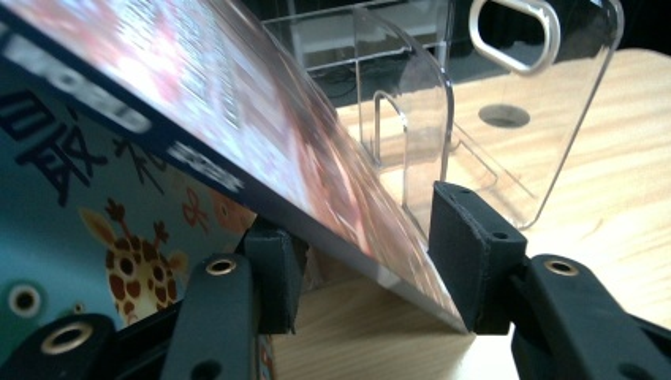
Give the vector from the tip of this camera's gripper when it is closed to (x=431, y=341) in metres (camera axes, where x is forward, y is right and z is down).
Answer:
(0.074, 0.042, 0.075)

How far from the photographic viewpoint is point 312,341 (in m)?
0.19

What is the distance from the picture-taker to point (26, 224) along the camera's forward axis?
2.84 inches

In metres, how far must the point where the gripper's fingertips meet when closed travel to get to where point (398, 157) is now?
0.21

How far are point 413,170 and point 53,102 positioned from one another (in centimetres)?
17.8

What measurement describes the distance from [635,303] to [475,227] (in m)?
0.19

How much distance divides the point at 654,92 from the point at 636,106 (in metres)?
0.04

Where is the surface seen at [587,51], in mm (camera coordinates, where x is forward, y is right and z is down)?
(170, 126, -70)

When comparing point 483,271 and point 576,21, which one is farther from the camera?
point 576,21

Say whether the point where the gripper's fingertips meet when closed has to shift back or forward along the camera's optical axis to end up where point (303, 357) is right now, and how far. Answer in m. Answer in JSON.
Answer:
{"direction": "forward", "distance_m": 0.074}

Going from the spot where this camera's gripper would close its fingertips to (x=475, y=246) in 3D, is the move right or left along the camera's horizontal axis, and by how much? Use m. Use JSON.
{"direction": "right", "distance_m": 0.022}

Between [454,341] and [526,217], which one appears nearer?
[454,341]

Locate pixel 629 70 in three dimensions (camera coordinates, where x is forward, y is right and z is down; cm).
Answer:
(40.4, 34.6, -14.3)

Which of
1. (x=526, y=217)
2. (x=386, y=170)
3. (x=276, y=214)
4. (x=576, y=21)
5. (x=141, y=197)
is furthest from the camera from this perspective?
(x=386, y=170)

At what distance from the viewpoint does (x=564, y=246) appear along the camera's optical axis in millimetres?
226

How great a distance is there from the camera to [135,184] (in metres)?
0.12

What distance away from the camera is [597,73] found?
16.8cm

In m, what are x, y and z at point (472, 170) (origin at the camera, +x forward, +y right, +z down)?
(0.292, 0.116, -0.018)

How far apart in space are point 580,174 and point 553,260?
0.26 meters

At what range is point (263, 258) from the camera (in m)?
0.07

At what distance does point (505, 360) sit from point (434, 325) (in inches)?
1.51

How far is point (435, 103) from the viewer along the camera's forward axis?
17.0 centimetres

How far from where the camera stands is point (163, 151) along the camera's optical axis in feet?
0.17

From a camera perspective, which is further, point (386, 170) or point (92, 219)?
point (386, 170)

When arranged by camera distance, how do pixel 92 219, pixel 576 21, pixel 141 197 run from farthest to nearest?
pixel 576 21 > pixel 141 197 > pixel 92 219

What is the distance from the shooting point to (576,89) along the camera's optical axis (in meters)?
0.18

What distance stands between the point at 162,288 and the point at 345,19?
0.22 meters
